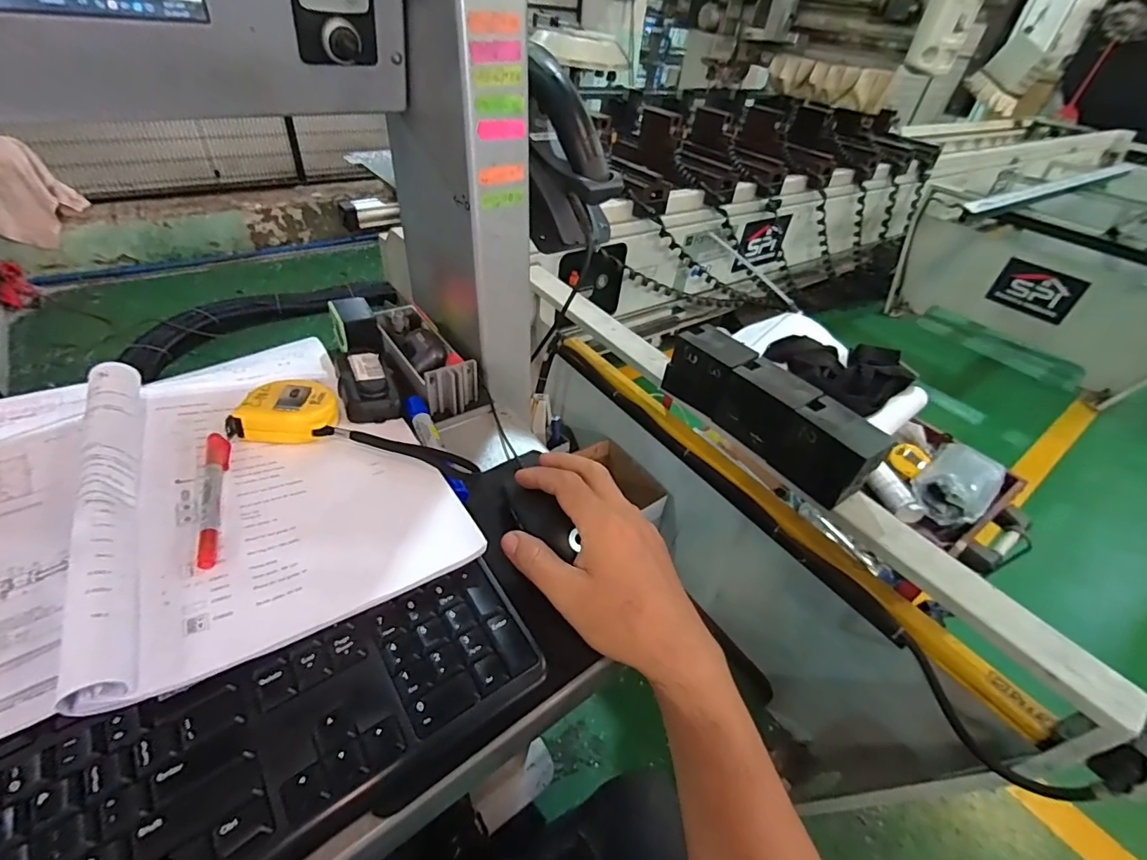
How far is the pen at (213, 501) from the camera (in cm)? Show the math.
Opposite edges: (220, 434), (206, 570)
Physical size across the view ≈ 9.5 cm
Size in the image = √((220 - 206)² + (570 - 434)²) = 137 px
Focal length ≈ 500 px
Distance from the camera = focal length · physical size / size in the image = 500 · 9.5 / 137 = 34.7 cm
